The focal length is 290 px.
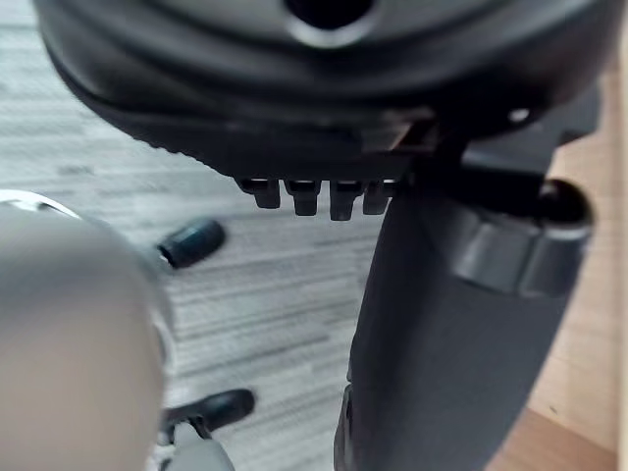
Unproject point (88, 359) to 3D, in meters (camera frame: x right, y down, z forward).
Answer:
(-0.060, 0.027, 0.074)

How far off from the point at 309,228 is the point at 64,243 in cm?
57.2

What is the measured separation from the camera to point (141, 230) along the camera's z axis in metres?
0.530

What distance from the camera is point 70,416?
94 millimetres

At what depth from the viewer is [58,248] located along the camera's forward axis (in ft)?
0.256

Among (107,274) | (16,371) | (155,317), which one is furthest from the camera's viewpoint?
(155,317)

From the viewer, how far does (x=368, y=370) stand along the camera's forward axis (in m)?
0.059

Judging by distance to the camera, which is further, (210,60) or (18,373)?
(18,373)

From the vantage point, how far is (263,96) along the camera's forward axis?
4.1cm

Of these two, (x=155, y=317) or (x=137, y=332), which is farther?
(x=155, y=317)

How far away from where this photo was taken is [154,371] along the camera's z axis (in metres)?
0.099

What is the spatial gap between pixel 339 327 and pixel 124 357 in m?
0.637

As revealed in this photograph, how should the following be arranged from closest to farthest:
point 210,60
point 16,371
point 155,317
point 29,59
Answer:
1. point 210,60
2. point 16,371
3. point 155,317
4. point 29,59

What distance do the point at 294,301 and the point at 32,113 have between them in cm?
55.6

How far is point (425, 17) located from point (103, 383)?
0.345 feet

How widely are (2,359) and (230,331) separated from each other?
0.573 meters

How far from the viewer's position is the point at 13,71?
44.6cm

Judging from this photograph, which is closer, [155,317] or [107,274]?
[107,274]

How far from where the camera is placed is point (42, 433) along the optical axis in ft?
0.283

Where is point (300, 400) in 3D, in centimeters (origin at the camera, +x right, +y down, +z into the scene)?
(-6.0, 34.3, 67.3)

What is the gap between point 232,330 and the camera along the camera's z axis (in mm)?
604

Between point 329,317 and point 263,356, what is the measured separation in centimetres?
16.8

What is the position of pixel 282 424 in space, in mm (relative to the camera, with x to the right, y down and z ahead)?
(-100, 389, 660)
